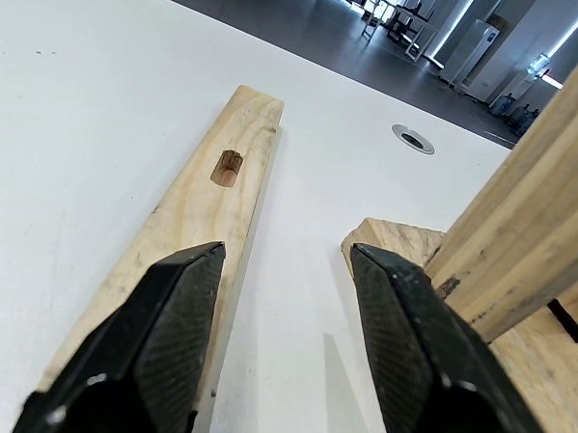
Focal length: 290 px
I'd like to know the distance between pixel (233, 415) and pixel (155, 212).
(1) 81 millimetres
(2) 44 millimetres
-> (1) 81 millimetres
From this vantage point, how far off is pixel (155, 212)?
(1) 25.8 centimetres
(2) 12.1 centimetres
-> (2) 12.1 centimetres
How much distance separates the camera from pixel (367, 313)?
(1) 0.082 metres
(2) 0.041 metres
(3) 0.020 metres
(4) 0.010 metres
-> (1) 0.082 metres
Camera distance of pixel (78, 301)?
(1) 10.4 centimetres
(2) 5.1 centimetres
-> (1) 10.4 centimetres
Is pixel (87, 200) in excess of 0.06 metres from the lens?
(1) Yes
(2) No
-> (1) Yes
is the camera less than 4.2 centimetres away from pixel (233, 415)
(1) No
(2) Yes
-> (1) No
